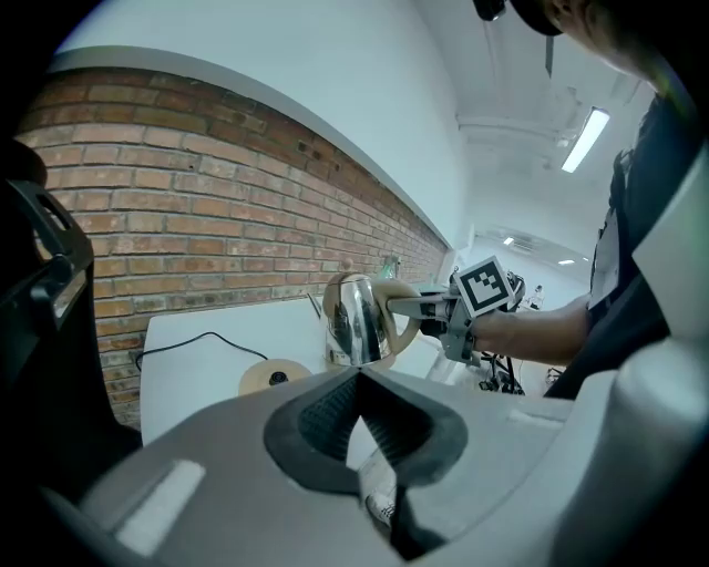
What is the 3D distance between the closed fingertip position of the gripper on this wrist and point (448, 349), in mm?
196

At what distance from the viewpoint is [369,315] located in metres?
0.294

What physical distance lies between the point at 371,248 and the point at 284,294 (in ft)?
2.093

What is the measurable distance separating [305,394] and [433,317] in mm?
232

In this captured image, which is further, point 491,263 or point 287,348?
point 287,348

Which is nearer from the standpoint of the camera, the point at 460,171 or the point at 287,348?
the point at 287,348

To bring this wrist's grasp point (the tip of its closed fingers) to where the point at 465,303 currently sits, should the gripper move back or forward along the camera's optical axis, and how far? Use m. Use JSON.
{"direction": "forward", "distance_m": 0.094}

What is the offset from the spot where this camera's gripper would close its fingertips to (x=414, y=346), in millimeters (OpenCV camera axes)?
(205, 184, 478)

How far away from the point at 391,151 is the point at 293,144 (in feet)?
1.593

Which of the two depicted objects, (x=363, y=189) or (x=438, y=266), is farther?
(x=438, y=266)

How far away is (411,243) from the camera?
158.6 centimetres

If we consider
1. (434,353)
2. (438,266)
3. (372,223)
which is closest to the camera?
(434,353)

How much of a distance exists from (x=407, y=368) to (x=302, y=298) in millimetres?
549

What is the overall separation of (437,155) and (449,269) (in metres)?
2.393

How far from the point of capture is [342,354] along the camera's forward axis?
285 mm

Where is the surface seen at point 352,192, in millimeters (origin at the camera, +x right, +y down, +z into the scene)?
(-28, -470, 798)

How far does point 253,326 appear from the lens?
1.525 feet

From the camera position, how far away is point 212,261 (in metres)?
0.431

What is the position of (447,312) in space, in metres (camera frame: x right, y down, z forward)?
(0.134, 0.045, 0.234)

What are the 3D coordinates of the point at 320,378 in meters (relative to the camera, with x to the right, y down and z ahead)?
(-0.022, 0.056, 0.089)

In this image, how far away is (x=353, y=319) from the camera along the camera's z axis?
0.948ft

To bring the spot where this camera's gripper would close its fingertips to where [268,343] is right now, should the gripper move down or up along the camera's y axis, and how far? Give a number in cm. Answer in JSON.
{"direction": "down", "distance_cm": 11.5}

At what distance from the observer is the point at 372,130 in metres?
0.569

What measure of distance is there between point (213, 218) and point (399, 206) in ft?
3.809

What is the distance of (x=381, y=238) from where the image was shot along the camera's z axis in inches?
44.95

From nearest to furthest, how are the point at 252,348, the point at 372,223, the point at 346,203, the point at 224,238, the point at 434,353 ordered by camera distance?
the point at 252,348, the point at 224,238, the point at 434,353, the point at 346,203, the point at 372,223

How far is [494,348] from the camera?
20.9cm
